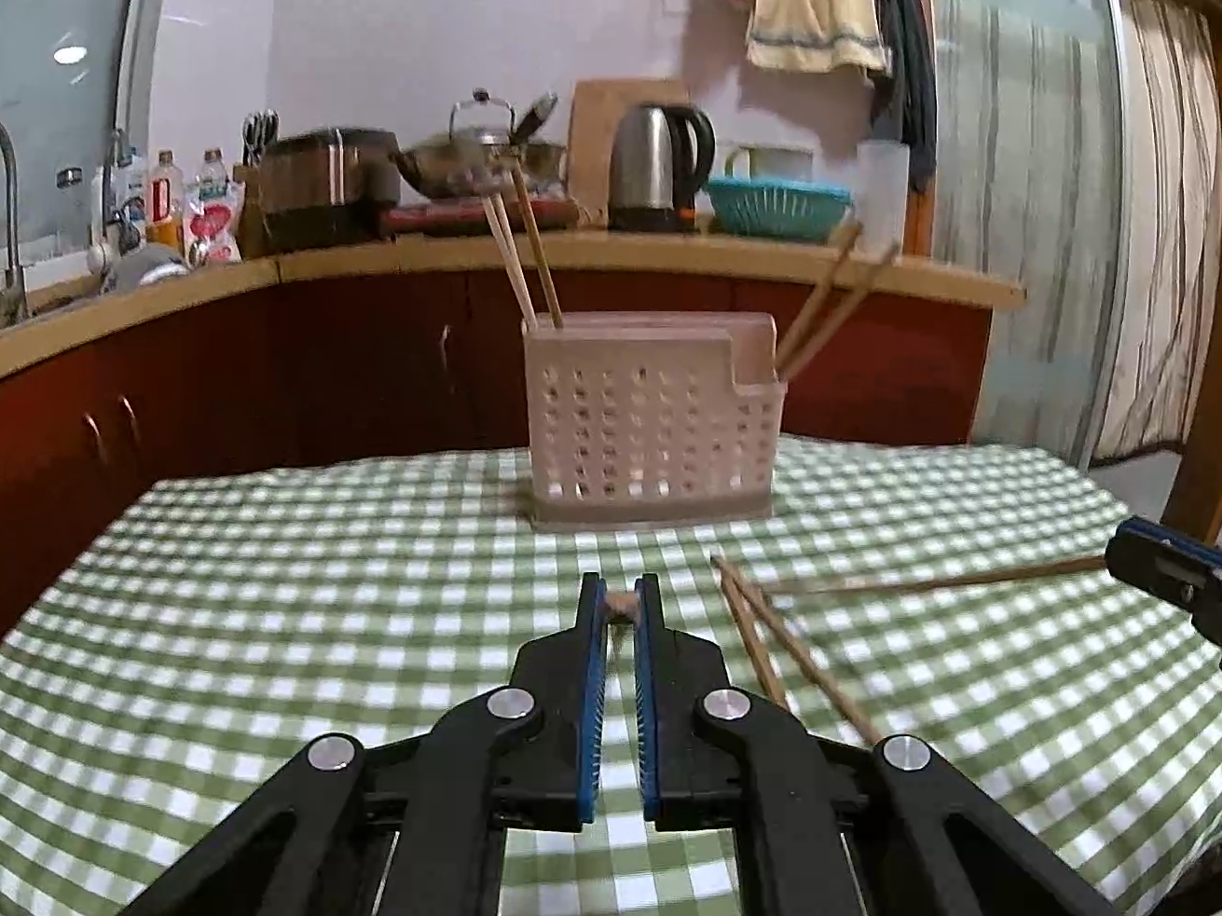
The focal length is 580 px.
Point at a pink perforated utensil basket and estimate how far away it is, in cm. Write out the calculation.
Pixel: (654, 415)
Edge pixels: (530, 422), (781, 412)
Apparent span = sqrt((781 - 530)^2 + (422 - 412)^2) = 251 px
Actual span ≈ 17.8 cm
Distance from the camera = focal length * actual span / apparent span = 580 * 17.8 / 251 = 41.1 cm
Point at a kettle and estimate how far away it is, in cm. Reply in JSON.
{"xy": [665, 145], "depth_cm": 83.4}
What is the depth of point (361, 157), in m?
0.891
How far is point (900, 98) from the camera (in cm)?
92.6
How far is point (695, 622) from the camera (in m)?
0.322
